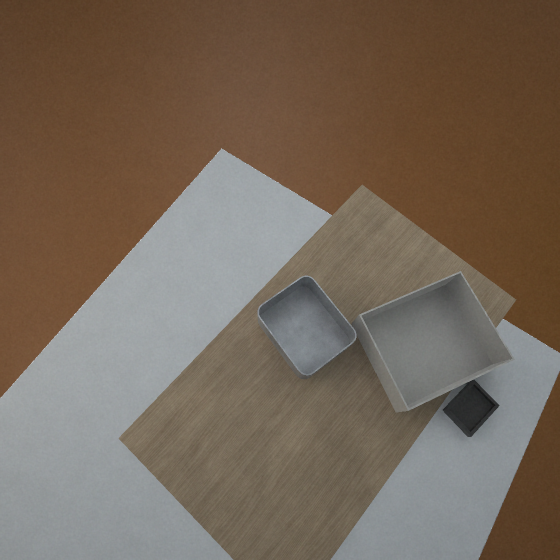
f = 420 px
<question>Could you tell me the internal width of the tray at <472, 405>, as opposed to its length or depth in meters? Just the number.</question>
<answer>0.046</answer>
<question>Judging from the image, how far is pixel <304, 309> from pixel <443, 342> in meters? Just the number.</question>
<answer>0.254</answer>
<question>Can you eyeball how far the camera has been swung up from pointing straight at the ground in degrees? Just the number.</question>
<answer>20</answer>
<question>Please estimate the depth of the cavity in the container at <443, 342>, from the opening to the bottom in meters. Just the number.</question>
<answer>0.062</answer>
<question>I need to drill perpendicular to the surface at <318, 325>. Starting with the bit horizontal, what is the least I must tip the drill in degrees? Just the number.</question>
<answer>90</answer>
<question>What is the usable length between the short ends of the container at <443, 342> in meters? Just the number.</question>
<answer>0.194</answer>
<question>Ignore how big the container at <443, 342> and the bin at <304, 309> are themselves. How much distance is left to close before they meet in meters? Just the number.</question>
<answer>0.015</answer>
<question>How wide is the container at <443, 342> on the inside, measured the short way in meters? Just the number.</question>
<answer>0.160</answer>
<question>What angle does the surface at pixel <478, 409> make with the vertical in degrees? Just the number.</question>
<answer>90</answer>
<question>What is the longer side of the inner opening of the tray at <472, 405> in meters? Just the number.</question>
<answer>0.064</answer>
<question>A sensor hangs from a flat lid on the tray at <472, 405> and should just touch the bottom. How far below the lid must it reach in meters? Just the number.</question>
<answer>0.008</answer>
